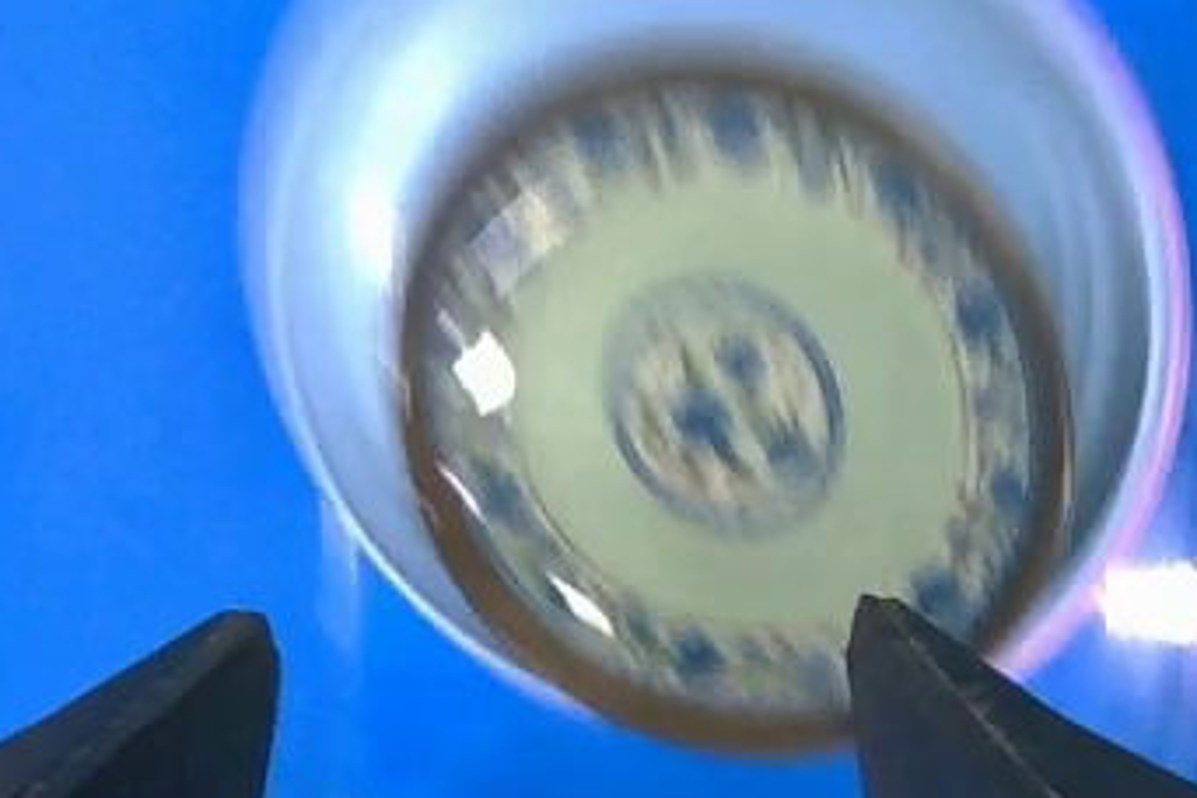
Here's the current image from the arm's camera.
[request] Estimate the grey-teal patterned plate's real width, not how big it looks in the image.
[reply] 15.1 cm.
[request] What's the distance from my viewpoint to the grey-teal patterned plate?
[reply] 30.6 cm.
